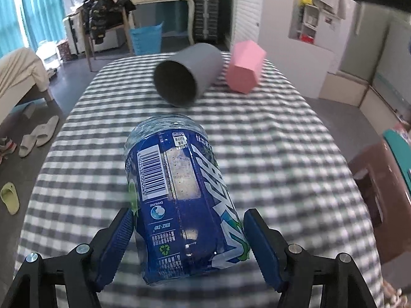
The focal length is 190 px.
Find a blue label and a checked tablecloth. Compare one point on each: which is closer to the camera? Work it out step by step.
Blue label: pixel (183, 204), depth ≈ 9.4 cm
Checked tablecloth: pixel (288, 152), depth ≈ 19.2 cm
Depths: 9.4 < 19.2
Closer: blue label
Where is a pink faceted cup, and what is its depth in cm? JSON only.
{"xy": [245, 67], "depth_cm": 23.7}
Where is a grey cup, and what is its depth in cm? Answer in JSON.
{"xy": [186, 79], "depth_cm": 27.1}
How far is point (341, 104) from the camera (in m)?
1.20
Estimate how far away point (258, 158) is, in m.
0.19
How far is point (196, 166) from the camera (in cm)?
10.9
